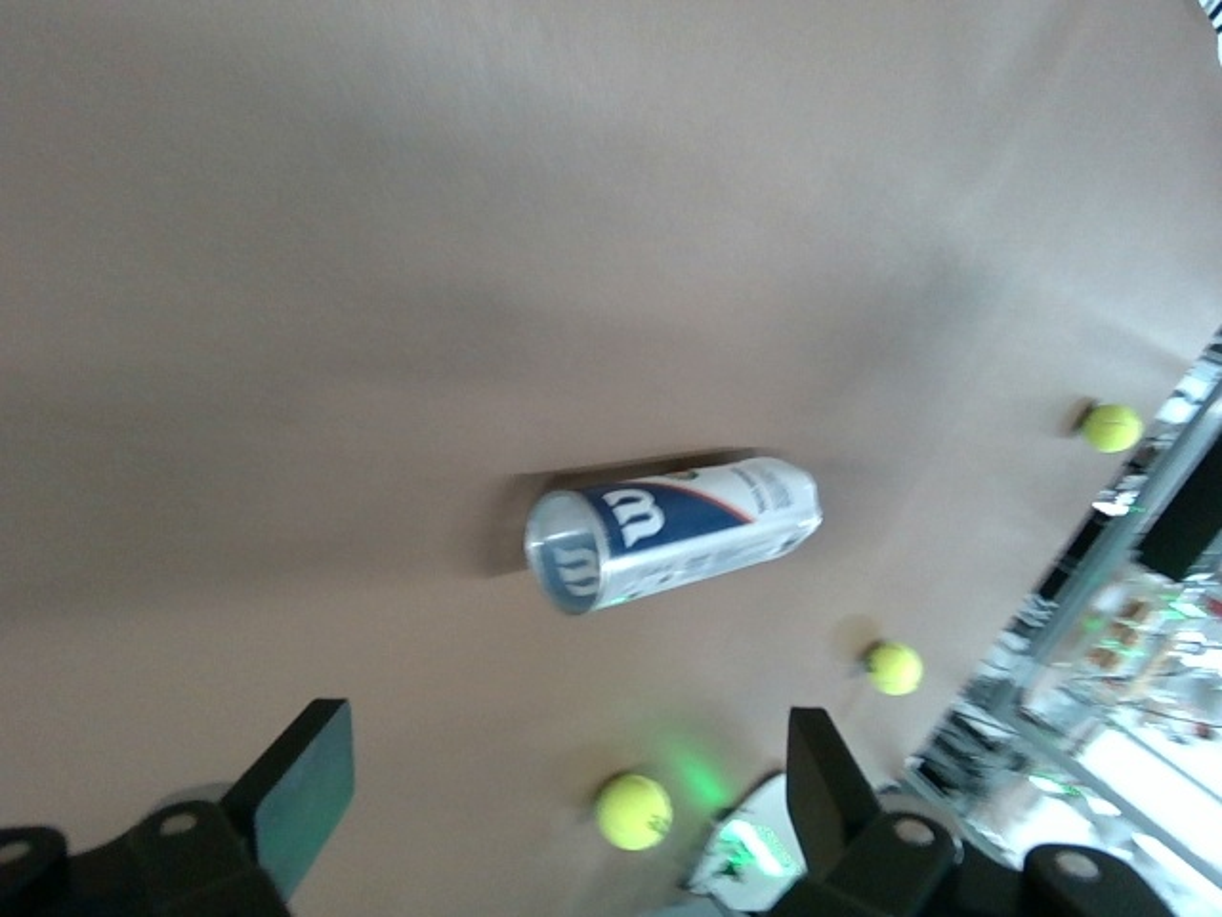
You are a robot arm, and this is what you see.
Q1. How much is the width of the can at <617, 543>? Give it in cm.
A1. 6.9cm or so.

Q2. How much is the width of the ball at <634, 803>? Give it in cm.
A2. 7.3cm or so.

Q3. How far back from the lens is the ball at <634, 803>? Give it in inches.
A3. Around 27.7in.

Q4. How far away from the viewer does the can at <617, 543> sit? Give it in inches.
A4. Maybe 16.8in.

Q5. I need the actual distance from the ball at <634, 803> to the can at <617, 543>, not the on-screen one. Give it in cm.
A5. Roughly 39.1cm in a straight line.

